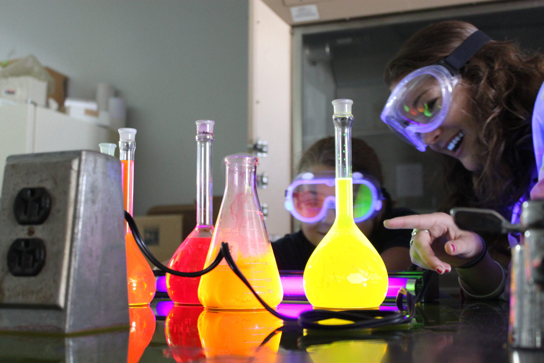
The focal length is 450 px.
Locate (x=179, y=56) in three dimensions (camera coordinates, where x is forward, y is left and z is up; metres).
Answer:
(3.17, 0.65, 0.88)

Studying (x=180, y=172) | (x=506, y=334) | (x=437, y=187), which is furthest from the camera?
(x=180, y=172)

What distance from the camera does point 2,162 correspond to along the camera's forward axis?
264 cm

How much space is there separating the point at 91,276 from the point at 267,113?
176 centimetres

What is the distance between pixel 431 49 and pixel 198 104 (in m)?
2.07

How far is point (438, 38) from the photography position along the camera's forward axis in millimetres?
1288

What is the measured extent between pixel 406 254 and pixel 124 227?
3.32 feet

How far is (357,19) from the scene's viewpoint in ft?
7.34

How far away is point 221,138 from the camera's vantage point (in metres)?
2.99

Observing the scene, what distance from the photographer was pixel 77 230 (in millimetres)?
424

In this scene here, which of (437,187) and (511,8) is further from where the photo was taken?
(437,187)

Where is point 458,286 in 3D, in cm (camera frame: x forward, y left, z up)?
(178, -73, -41)

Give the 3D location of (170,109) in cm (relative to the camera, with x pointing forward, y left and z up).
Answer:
(320, 72, 51)

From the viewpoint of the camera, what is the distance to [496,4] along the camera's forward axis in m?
2.05

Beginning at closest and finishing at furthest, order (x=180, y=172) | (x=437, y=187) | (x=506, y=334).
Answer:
(x=506, y=334)
(x=437, y=187)
(x=180, y=172)

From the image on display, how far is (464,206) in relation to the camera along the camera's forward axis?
4.82 ft

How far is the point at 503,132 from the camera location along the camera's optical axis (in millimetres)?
1230

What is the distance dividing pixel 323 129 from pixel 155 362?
214 cm

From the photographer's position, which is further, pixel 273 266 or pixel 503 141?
pixel 503 141

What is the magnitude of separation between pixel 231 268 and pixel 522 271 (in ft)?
1.00

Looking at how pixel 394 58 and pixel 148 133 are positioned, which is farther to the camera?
pixel 148 133

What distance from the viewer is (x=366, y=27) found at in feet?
7.36

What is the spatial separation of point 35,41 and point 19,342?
12.4 ft
